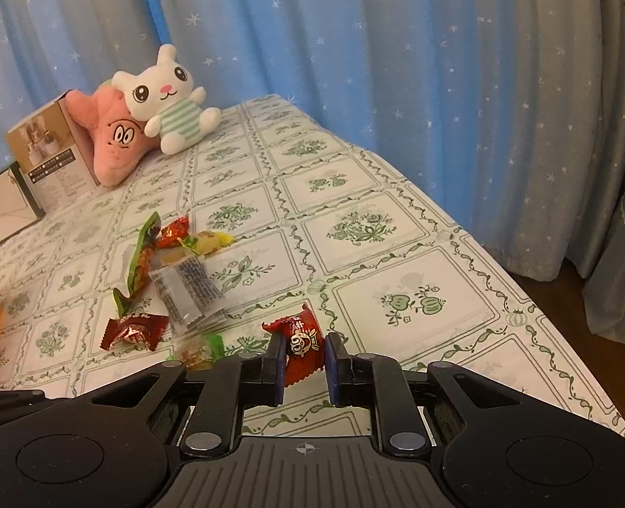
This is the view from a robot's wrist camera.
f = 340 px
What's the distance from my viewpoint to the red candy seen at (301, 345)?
~13.7 cm
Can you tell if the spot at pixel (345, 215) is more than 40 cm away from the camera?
No
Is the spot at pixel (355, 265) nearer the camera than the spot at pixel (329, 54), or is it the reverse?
The spot at pixel (355, 265)
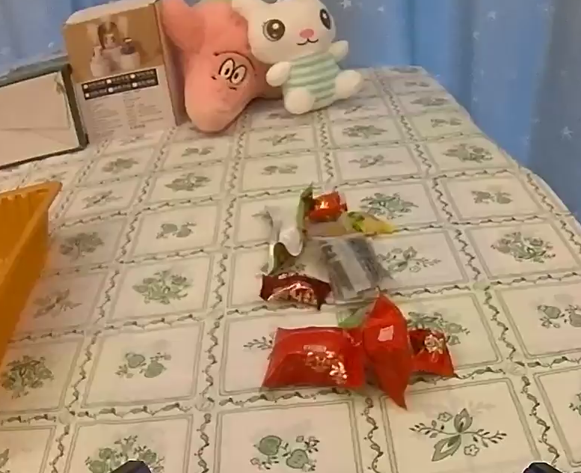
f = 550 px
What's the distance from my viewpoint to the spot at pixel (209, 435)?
~32.5 cm
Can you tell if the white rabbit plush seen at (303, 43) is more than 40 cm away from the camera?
Yes
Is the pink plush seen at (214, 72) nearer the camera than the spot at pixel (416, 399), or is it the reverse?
The spot at pixel (416, 399)
